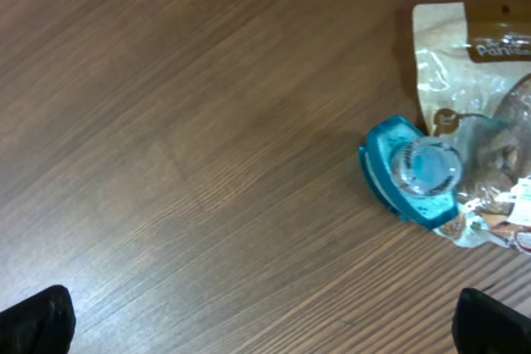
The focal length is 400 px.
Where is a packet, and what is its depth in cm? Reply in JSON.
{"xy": [507, 82], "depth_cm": 33.1}
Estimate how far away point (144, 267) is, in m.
0.410
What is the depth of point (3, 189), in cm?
44.8
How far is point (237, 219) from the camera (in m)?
0.397
